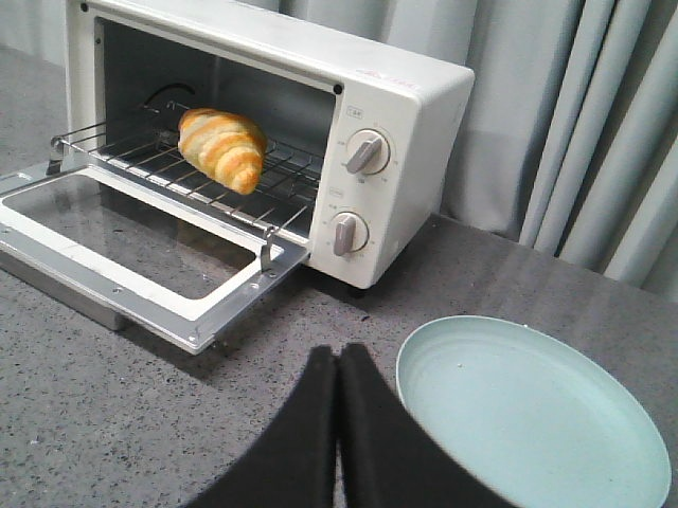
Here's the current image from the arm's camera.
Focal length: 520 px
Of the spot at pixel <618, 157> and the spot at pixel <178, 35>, the spot at pixel <178, 35> is higher.
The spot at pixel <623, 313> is 0 cm above the table.
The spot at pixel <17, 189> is 4 cm above the table.
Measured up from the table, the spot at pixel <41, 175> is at 4 cm.
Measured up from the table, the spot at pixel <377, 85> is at 20 cm.
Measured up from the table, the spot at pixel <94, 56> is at 14 cm.
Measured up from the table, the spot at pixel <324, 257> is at 4 cm.
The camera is 28 cm above the table.
